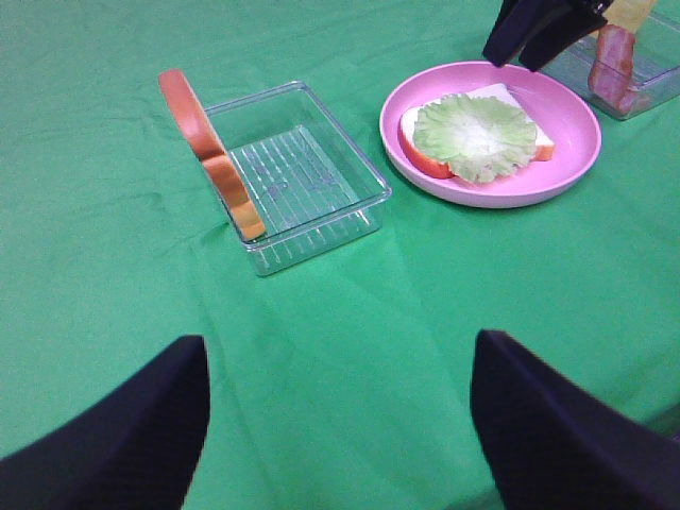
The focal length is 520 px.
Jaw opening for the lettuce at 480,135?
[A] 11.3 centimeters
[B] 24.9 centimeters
A
